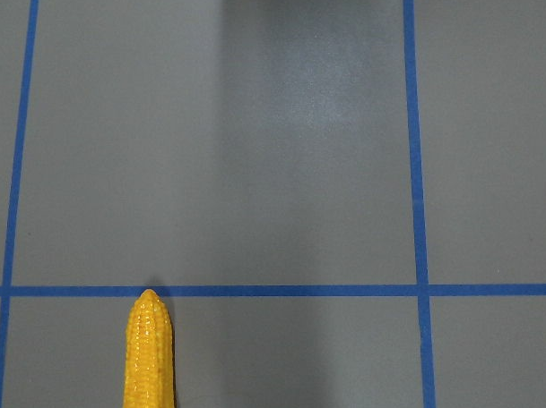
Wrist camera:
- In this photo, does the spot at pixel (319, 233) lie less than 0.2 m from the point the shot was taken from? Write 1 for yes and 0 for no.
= 0
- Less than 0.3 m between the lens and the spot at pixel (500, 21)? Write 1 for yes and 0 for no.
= 0
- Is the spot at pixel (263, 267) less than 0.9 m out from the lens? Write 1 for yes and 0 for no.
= 1
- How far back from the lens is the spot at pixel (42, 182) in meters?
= 0.423
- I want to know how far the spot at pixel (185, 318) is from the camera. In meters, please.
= 0.387
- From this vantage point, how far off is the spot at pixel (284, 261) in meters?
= 0.383
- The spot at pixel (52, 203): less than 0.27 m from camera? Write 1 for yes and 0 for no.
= 0
